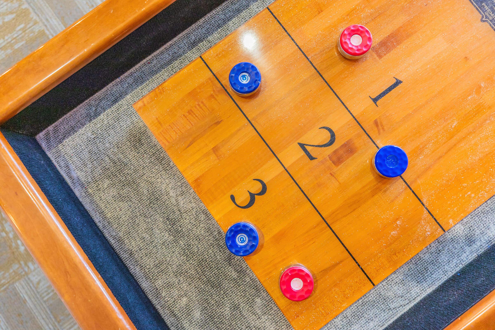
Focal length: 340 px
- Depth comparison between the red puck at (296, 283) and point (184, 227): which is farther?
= point (184, 227)
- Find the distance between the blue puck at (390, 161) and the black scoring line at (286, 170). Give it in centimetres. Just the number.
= 17.1
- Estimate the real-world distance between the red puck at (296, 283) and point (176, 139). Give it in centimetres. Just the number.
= 31.4
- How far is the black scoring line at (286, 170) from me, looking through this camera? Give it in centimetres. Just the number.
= 58.4
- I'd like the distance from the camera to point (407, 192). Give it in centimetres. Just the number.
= 58.3
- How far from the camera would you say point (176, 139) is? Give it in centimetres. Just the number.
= 58.8
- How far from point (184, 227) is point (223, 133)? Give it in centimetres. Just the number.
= 28.5
